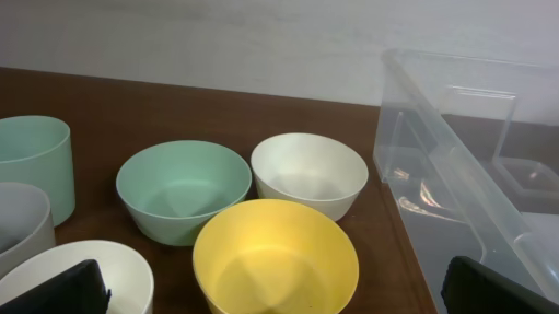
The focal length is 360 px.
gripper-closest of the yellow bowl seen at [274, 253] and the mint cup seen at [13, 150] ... The yellow bowl
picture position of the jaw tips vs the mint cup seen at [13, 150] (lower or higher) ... Lower
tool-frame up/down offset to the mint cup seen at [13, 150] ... Down: 6.4 cm
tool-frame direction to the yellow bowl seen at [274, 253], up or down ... Down
